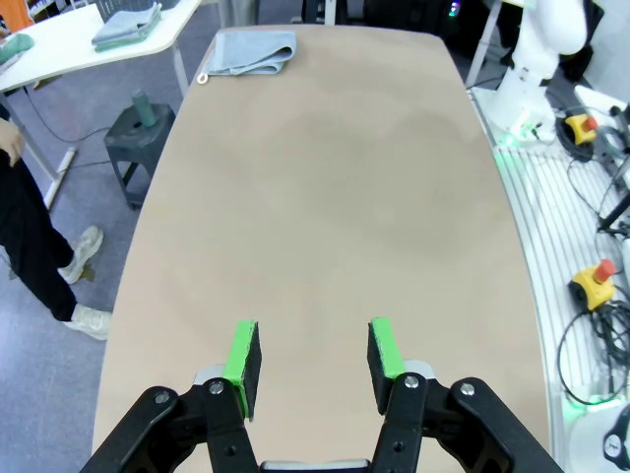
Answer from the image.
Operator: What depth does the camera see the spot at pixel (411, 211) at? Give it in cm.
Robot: ~52.7 cm
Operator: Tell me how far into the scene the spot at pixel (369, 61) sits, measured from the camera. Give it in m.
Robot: ~0.730 m
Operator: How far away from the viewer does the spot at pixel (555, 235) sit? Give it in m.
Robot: ~0.676 m
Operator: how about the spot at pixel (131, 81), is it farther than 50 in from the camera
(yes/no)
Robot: yes
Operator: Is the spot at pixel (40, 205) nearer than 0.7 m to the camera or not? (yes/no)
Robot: no
